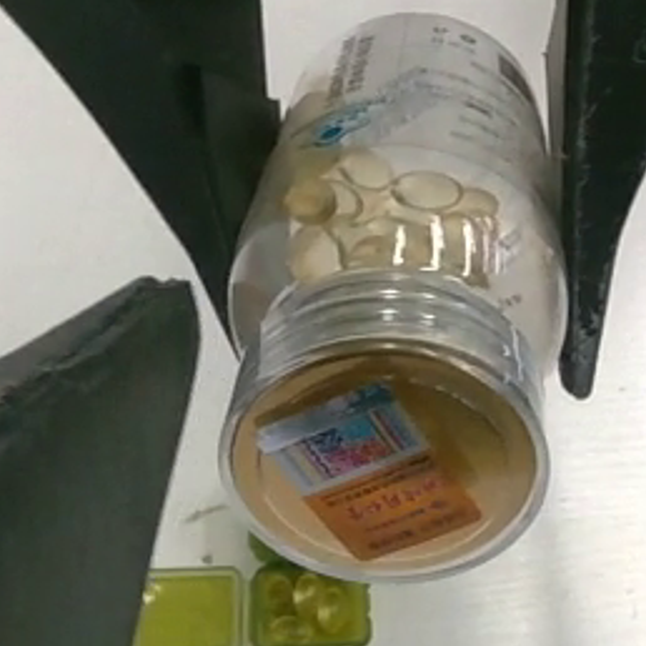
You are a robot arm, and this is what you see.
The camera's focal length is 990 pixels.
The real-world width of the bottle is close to 5.0 cm.
